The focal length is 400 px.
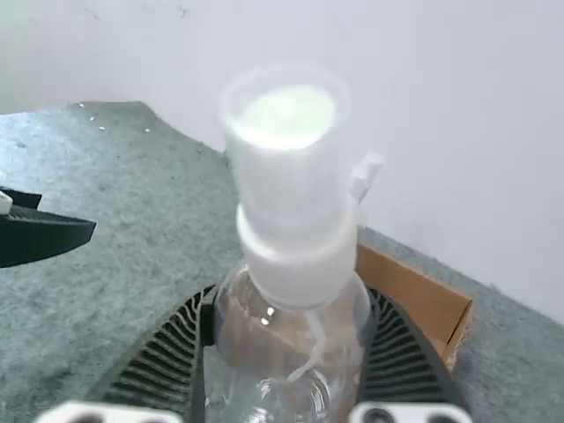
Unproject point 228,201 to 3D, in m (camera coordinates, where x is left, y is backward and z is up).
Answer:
(0.082, -0.530, 0.015)

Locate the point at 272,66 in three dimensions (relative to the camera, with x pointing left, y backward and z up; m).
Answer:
(0.026, -0.577, 0.212)

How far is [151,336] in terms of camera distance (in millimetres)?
97

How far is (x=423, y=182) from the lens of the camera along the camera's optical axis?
1.627ft

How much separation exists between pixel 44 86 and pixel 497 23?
39.39 inches

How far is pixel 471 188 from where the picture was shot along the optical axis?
465 millimetres

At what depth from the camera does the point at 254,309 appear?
0.344ft

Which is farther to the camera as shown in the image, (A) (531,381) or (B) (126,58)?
(B) (126,58)

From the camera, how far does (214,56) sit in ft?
2.085

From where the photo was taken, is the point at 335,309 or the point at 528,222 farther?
the point at 528,222

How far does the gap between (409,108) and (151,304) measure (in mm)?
362

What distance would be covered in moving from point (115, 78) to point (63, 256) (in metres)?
0.544

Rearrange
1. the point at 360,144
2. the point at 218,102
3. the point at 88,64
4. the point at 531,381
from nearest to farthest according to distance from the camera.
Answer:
the point at 531,381 < the point at 360,144 < the point at 218,102 < the point at 88,64

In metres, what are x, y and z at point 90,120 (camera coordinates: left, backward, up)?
(0.334, -0.667, 0.154)

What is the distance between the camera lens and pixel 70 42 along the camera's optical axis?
0.846 m

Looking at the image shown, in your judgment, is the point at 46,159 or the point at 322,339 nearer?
the point at 322,339

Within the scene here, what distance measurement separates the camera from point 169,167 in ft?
1.890

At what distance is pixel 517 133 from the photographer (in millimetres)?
423

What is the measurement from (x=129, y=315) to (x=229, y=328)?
0.818ft

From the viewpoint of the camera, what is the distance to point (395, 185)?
1.700 feet

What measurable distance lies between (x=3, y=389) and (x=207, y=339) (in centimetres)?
22.6

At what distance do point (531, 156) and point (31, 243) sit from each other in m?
0.449

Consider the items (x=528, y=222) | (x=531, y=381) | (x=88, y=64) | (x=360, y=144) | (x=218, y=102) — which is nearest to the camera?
(x=531, y=381)
